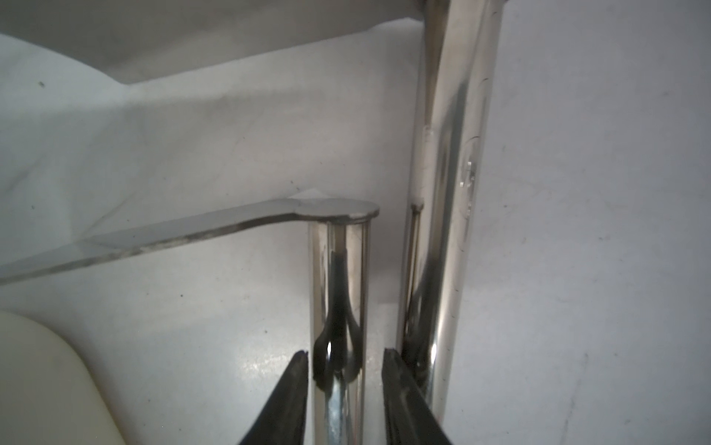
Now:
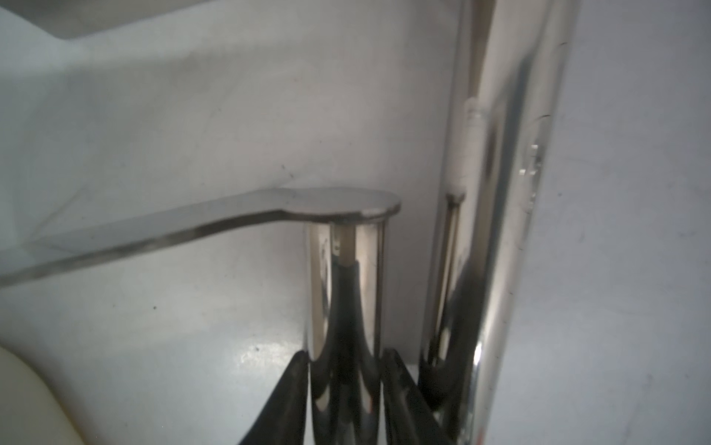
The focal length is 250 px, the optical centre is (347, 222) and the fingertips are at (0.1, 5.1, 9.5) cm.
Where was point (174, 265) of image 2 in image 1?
[200, 260]
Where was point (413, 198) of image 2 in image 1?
[391, 209]
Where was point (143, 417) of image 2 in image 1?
[165, 393]
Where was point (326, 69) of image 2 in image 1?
[326, 108]
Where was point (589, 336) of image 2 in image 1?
[535, 321]
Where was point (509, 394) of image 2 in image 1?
[472, 370]
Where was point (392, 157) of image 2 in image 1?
[374, 175]
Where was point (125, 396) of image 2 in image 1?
[151, 373]
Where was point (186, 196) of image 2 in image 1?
[213, 204]
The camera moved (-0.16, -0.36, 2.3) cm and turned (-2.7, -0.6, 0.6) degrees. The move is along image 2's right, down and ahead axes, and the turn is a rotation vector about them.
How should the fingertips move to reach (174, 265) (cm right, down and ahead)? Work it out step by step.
Same point in image 1: (200, 260)
Lens distortion: small
Corrected for the turn = (200, 260) rotated by (2.7, 0.6, -0.6) degrees = (205, 249)
Disparity in x = 205 - 174 = 31 px
Pixels from centre = 205 - 347 = -142 px
Depth = (focal length * move right - pixels from centre * move ahead) / disparity = (250 * (-0.16) - (-142) * 2.3) / 31 = (-40 - (-326.6)) / 31 = 286.6 / 31 = 9.2 cm
Right of the camera = (x - centre x) * depth / focal length = (174 - 347) * 9.2 / 250 = -6.4 cm
Down from the camera = (y - centre y) * depth / focal length = (265 - 222) * 9.2 / 250 = 1.6 cm
From the fingertips = (right, down, depth) - fingertips = (-6.4, 1.6, 9.2) - (0.1, 5.1, 9.5) = (-6.5, -3.5, -0.3) cm
Between the fingers? no
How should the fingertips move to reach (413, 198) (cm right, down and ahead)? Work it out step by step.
Same point in image 1: (391, 209)
Lens distortion: small
Corrected for the turn = (391, 209) rotated by (2.7, 0.6, -0.6) degrees = (394, 197)
Disparity in x = 394 - 413 = -19 px
Pixels from centre = 394 - 347 = 47 px
Depth = (focal length * move right - pixels from centre * move ahead) / disparity = (250 * (-0.16) - 47 * 2.3) / (-19) = (-40 - 108.1) / (-19) = -148.1 / (-19) = 7.8 cm
Right of the camera = (x - centre x) * depth / focal length = (413 - 347) * 7.8 / 250 = 2.1 cm
Down from the camera = (y - centre y) * depth / focal length = (198 - 222) * 7.8 / 250 = -0.7 cm
From the fingertips = (right, down, depth) - fingertips = (2.1, -0.7, 7.8) - (0.1, 5.1, 9.5) = (2.0, -5.8, -1.7) cm
Between the fingers? no
